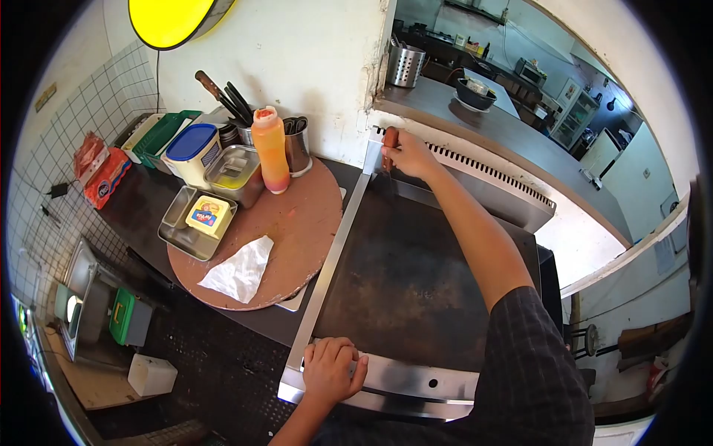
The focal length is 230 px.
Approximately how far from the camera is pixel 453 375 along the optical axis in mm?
401

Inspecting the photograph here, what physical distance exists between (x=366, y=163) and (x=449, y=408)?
641 millimetres

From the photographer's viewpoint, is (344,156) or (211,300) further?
(344,156)

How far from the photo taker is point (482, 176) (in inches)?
20.42

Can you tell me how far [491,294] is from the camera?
274 millimetres

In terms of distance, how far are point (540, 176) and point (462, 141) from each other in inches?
10.94

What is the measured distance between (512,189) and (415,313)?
421mm

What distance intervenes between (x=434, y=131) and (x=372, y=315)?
1.633 feet

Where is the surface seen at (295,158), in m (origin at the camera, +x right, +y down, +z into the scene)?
(-0.184, -0.222, 0.646)

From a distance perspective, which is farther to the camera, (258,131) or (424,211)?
(424,211)

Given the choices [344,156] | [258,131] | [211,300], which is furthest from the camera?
[344,156]

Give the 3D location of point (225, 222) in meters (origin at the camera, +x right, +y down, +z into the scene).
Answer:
(-0.371, -0.028, 0.570)

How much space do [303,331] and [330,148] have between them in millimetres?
572

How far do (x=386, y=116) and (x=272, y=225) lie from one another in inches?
17.35

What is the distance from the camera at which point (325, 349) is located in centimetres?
34.0

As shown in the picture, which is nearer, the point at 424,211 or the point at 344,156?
the point at 424,211

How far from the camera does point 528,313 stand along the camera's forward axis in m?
0.208

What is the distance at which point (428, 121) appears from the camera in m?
0.535

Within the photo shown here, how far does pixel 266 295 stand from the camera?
0.517 metres

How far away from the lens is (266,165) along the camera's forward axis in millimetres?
538

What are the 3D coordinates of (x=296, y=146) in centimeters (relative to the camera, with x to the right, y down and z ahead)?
(-17.3, -24.8, 61.7)

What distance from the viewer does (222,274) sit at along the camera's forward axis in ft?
1.655

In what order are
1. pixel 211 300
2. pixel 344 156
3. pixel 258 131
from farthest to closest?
pixel 344 156 > pixel 211 300 > pixel 258 131
